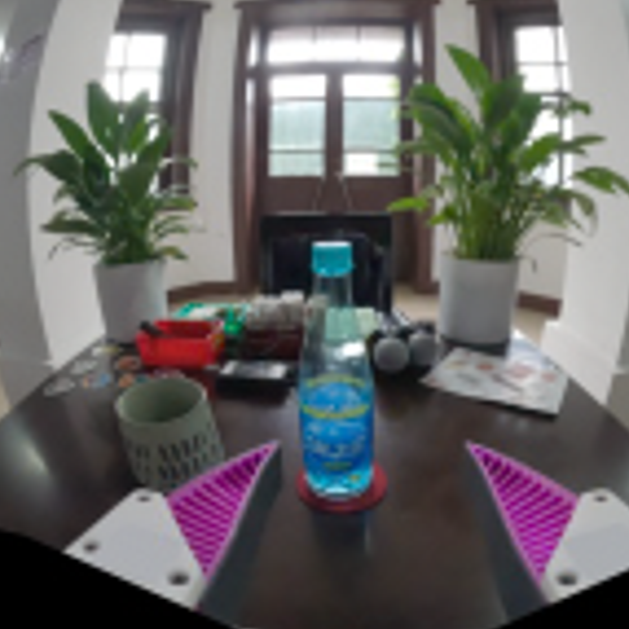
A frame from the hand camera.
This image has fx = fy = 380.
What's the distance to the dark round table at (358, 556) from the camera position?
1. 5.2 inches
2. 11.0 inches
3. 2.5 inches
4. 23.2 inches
2. 11.0 inches

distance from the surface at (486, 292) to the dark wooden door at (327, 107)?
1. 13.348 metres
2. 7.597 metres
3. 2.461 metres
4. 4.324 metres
4. 4.324 metres

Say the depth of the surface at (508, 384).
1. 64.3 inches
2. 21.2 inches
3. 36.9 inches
2. 21.2 inches

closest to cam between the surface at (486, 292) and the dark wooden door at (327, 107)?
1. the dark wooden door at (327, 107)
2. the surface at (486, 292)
2. the surface at (486, 292)

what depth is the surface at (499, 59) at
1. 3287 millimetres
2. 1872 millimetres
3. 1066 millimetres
1. 3287 millimetres

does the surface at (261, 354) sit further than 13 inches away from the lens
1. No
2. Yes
2. Yes

